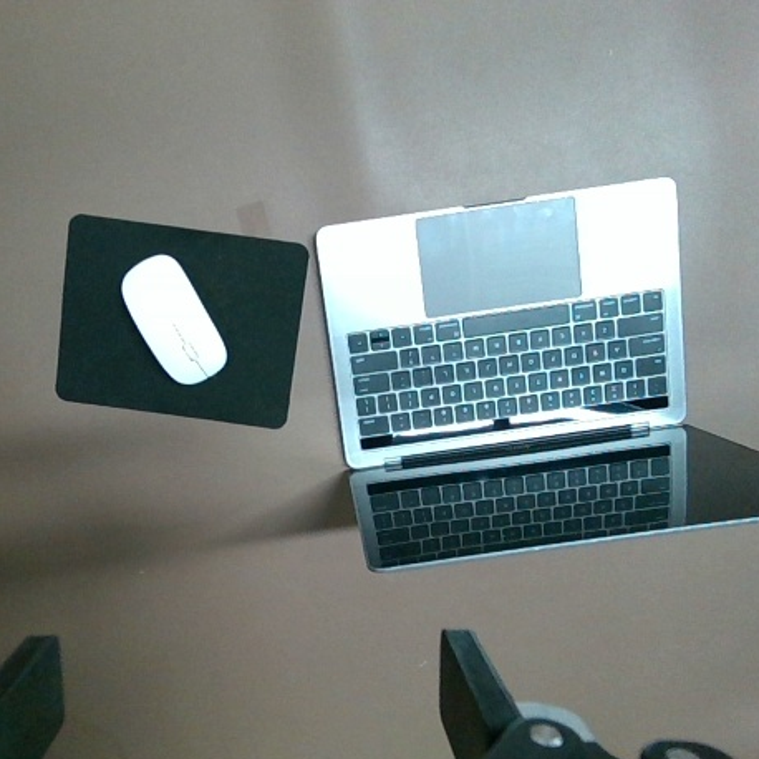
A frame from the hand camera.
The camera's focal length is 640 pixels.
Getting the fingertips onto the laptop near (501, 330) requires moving 18.5 cm to the right, 9.2 cm up and 39.2 cm forward.
